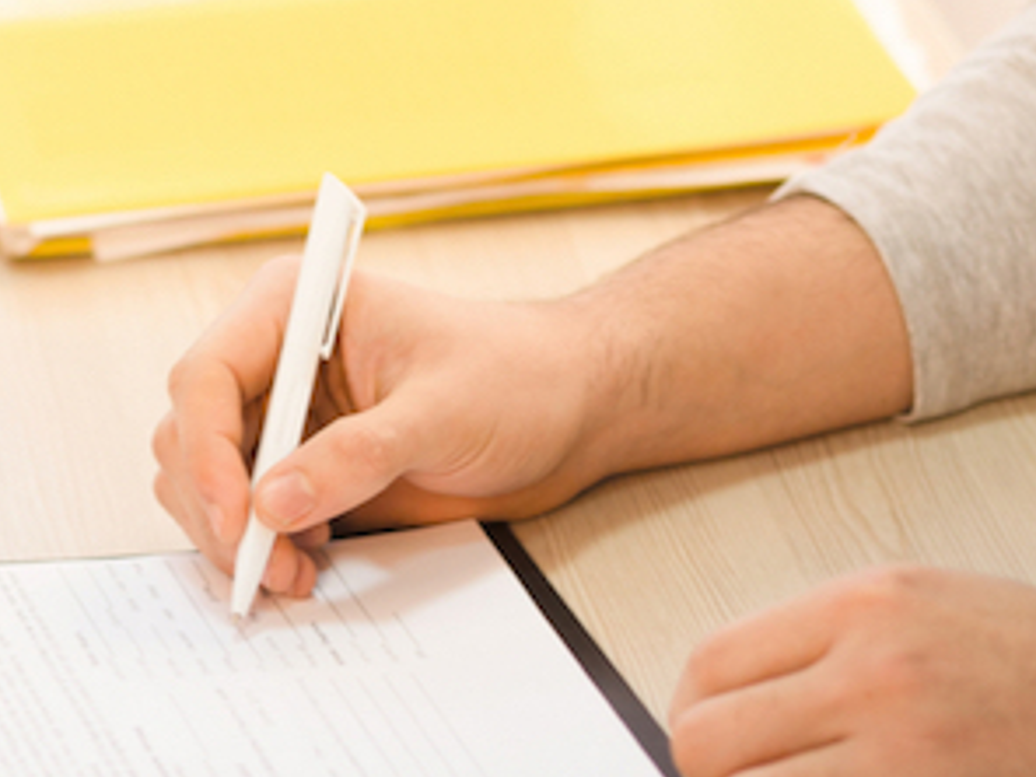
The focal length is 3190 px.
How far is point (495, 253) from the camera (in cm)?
101.3
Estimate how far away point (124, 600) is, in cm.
85.4
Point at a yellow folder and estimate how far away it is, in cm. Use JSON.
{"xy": [404, 78], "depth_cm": 106.2}
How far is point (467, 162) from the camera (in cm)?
101.8
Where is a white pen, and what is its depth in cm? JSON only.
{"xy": [299, 362], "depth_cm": 84.6}
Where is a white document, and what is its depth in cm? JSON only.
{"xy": [89, 715], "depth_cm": 80.7}
